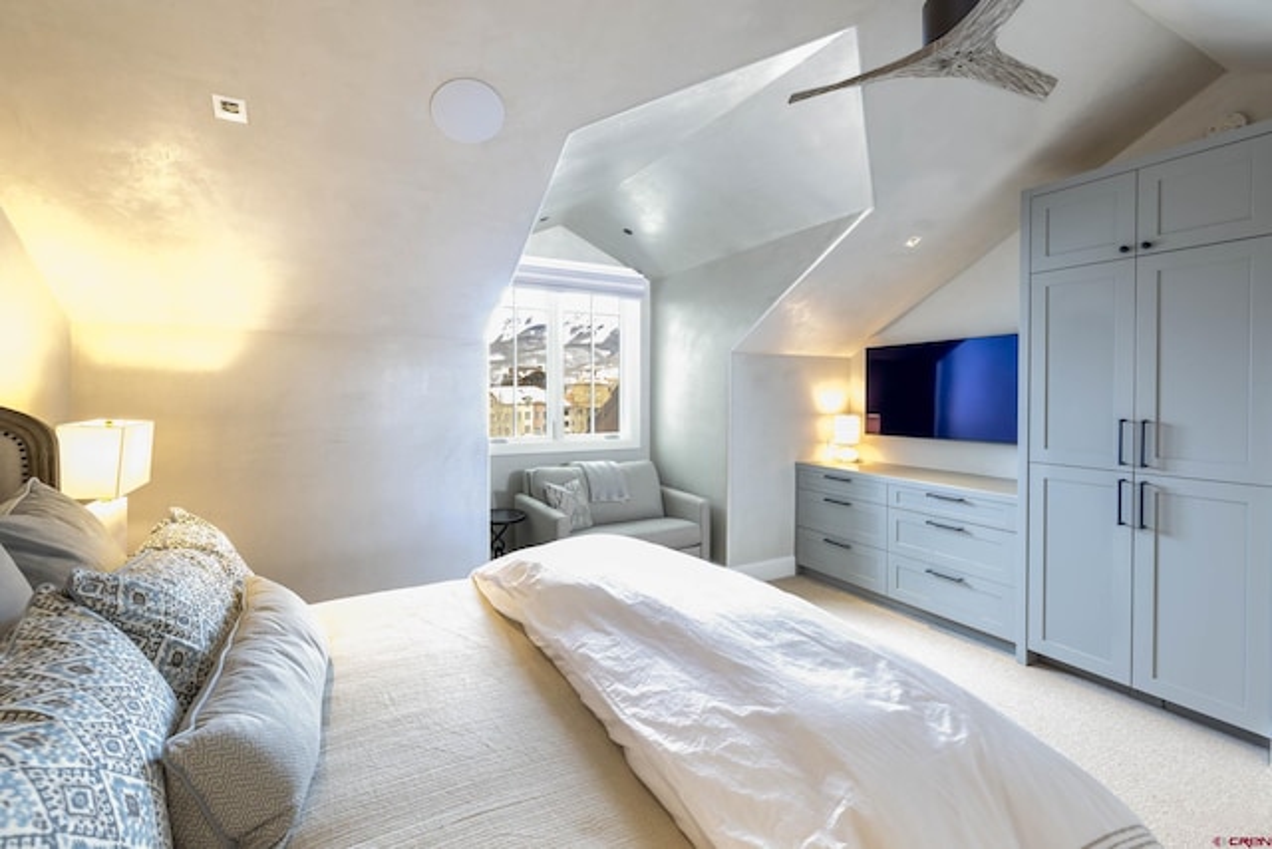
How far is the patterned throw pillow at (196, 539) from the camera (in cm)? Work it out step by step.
Edges: (142, 542), (252, 572)
Actual size ~ 30.7 cm
Size in the image = sqrt((252 - 142)**2 + (572 - 542)**2) = 114 px
Focal length ~ 600 px
Depth = focal length * actual size / size in the image = 600 * 30.7 / 114 = 161.6 cm
